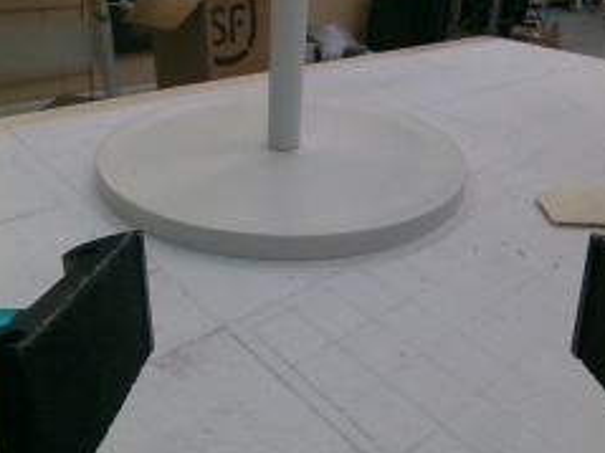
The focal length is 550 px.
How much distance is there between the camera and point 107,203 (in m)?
0.28

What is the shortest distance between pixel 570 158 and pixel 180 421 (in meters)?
0.31

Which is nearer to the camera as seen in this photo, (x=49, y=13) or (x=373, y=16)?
(x=49, y=13)

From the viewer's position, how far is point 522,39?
13.309 feet

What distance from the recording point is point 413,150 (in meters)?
0.33

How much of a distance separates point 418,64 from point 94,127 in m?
0.34

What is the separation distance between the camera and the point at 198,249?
0.801 feet

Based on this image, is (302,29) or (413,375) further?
(302,29)

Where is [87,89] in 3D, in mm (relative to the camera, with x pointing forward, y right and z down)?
(2425, -943, -599)

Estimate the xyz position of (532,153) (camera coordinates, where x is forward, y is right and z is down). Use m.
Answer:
(0.361, 0.152, -0.048)

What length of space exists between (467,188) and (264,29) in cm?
183.2

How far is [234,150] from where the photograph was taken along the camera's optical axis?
0.32 m

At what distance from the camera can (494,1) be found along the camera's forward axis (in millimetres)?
3966

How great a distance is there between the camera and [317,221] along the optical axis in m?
0.25

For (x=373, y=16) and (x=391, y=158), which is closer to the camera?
(x=391, y=158)

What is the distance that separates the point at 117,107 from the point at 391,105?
0.690 ft

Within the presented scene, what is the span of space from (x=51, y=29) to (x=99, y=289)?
203.0 centimetres

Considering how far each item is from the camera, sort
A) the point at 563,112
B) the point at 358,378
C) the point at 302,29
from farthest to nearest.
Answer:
the point at 563,112 > the point at 302,29 > the point at 358,378

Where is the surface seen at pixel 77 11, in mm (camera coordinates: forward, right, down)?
(2114, -860, -822)

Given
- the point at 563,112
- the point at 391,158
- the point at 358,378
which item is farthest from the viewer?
the point at 563,112

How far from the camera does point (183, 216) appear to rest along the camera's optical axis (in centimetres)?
24.9

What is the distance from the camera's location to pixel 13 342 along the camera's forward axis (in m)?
0.06

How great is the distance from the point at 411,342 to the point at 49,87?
8.582ft
